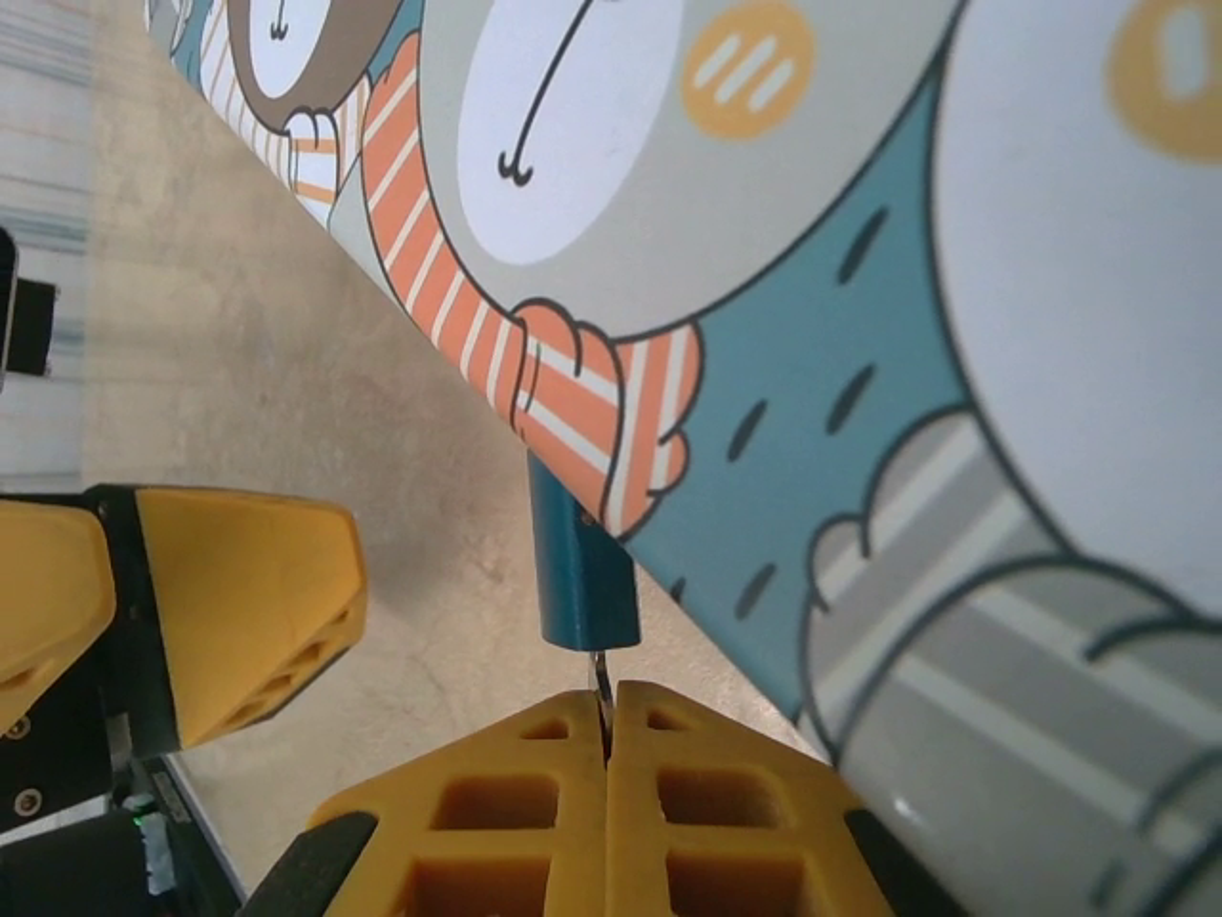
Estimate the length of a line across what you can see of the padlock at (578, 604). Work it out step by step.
Actual span ≈ 1.1 cm
Endpoints: (540, 607), (639, 600)
Span in the image = √((639 - 540)² + (607 - 600)²) = 99 px
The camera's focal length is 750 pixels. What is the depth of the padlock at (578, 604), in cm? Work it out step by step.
Distance = focal length × actual span / span in the image = 750 × 1.1 / 99 = 8.3 cm
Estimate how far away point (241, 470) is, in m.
0.296
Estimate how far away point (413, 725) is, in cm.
20.5
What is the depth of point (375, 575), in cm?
21.8
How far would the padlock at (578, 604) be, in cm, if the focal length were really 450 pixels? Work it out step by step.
Distance = focal length × actual span / span in the image = 450 × 1.1 / 99 = 5.0 cm
